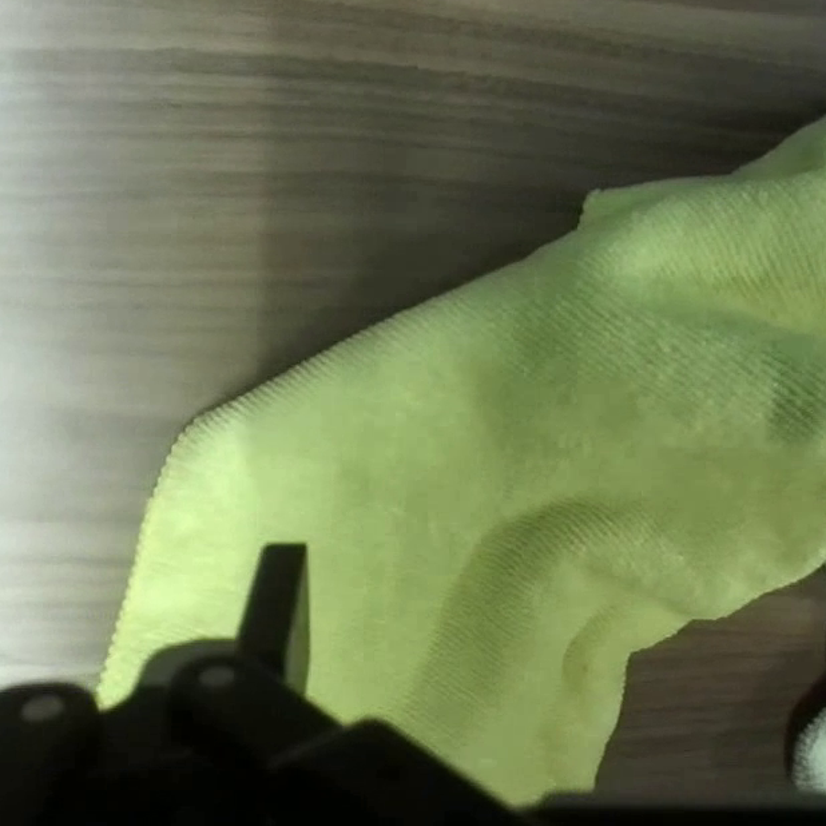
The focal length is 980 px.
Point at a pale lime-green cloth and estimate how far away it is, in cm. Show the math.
Location: (602, 441)
Edges: (579, 224), (781, 583)
Apparent size = √((781 - 579)² + (583 - 224)²) = 412 px
True size ≈ 10.0 cm
Distance from the camera = focal length × true size / apparent size = 980 × 10.0 / 412 = 23.8 cm
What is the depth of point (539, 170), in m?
0.25
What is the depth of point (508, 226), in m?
0.26
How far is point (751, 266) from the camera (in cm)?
22.0
